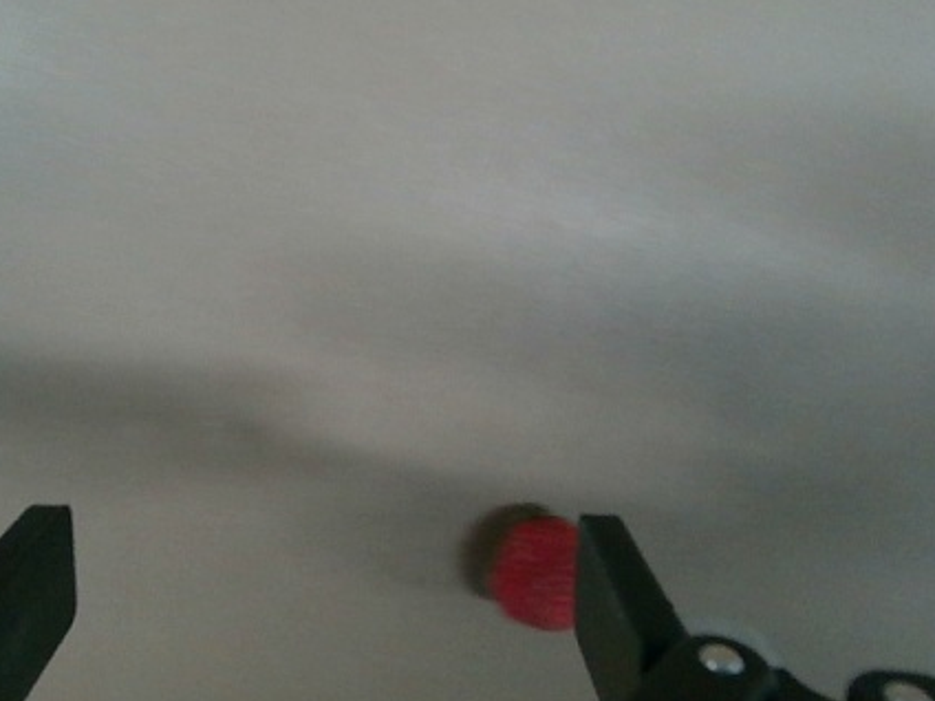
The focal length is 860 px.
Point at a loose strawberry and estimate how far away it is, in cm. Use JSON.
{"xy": [539, 572], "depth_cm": 23.6}
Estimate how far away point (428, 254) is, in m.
0.244
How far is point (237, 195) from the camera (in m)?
0.236
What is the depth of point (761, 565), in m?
0.265
